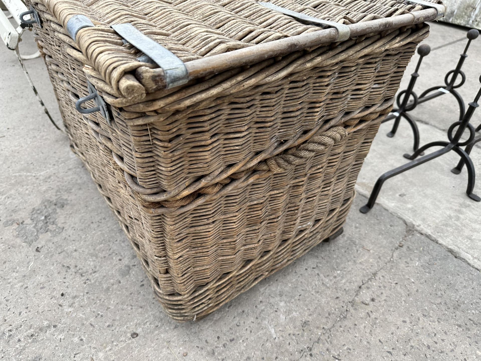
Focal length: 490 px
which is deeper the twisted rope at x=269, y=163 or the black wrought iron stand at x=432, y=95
the black wrought iron stand

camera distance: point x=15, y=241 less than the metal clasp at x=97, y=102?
nope

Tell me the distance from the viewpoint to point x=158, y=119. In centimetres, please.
63.1 centimetres

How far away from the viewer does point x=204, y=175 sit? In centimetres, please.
74.8 centimetres

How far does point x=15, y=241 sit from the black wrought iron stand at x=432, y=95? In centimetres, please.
136.7 centimetres

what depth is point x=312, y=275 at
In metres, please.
1.158 metres

